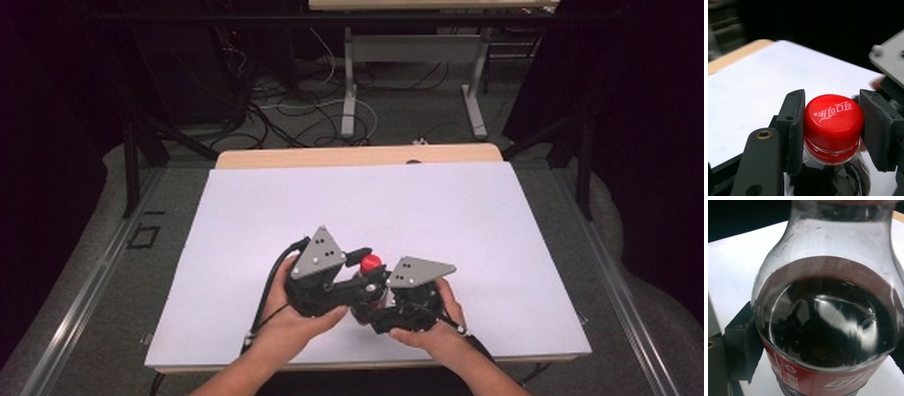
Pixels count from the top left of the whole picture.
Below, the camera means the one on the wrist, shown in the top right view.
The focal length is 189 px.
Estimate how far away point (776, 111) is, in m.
0.40
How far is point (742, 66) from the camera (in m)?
0.51
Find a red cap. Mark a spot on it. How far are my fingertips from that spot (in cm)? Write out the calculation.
Where the fingertips would meet: pixel (836, 107), depth ≈ 11.2 cm
Red cap: pixel (833, 119), depth ≈ 9.3 cm
Ahead = object depth − fingertip depth = 9.3 − 11.2 = -1.9 cm
Right of the fingertips ≈ -0.3 cm
Down from the fingertips ≈ 0.6 cm
Distance = √(ahead² + right² + down²) = √((-1.9)² + (-0.3)² + 0.6²) = 2.0 cm
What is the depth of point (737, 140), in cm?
34.2
